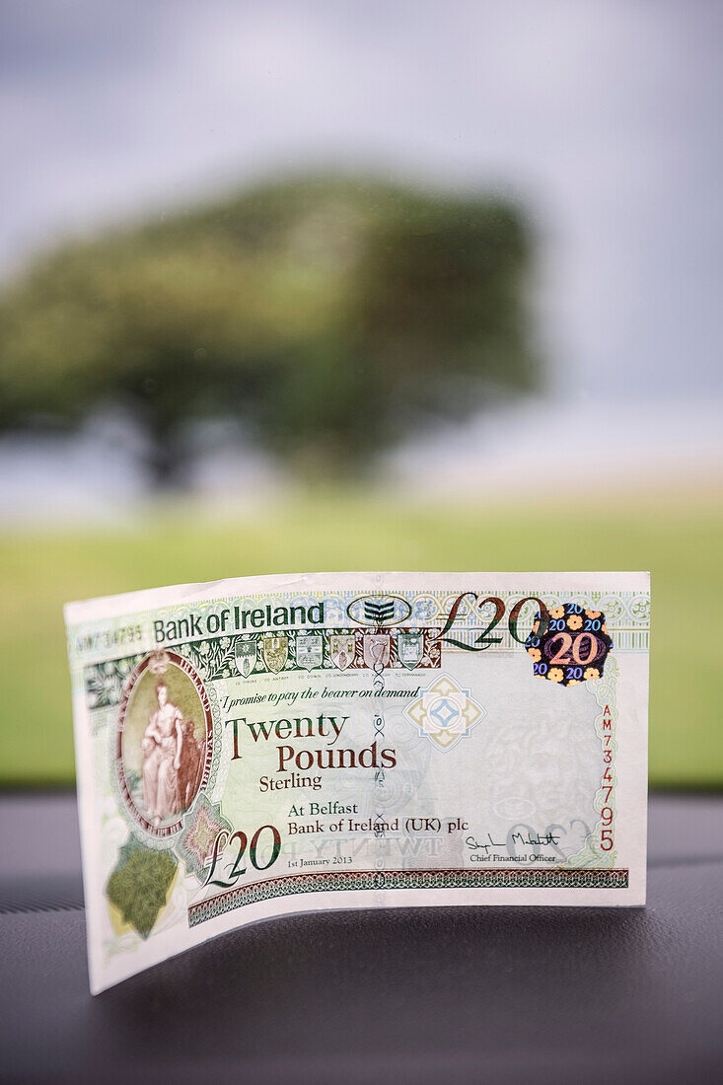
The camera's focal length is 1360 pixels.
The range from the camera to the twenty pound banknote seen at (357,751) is 0.31 meters.
